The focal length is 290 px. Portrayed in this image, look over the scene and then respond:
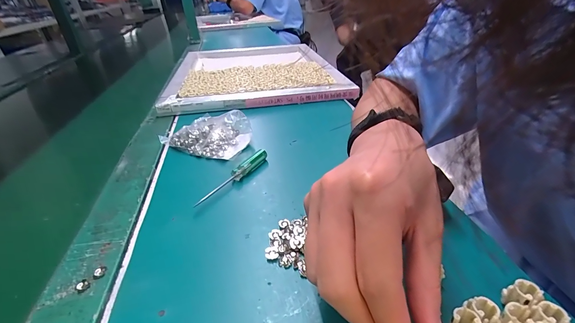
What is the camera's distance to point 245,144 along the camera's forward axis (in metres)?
0.399

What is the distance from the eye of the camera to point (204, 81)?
58.7 centimetres

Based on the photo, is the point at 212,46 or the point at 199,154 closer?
the point at 199,154

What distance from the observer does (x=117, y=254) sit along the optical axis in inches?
9.60

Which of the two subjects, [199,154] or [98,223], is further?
[199,154]

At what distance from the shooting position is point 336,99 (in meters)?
0.529

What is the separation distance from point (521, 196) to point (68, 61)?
125.5cm

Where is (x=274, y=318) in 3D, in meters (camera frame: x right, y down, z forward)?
(-0.009, 0.108, 0.195)

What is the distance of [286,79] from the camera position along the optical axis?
0.582 metres

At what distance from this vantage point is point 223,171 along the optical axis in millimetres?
354

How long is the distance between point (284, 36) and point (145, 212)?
1537 mm

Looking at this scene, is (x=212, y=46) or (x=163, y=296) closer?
(x=163, y=296)

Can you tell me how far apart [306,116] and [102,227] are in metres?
0.346

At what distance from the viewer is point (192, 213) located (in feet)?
0.941

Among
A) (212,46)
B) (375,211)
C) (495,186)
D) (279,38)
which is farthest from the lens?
(279,38)

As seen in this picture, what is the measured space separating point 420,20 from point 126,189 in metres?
1.886

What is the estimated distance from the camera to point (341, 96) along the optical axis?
0.528 metres

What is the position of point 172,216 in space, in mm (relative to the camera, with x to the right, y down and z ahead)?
(-114, 54, 283)

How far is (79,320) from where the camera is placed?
19.7 centimetres

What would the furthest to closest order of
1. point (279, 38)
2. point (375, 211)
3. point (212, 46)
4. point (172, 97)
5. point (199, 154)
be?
point (279, 38)
point (212, 46)
point (172, 97)
point (199, 154)
point (375, 211)

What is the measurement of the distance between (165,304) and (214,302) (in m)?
0.034

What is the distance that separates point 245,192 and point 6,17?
100.76 inches

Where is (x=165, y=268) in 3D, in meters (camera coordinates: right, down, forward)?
(-0.099, 0.087, 0.232)
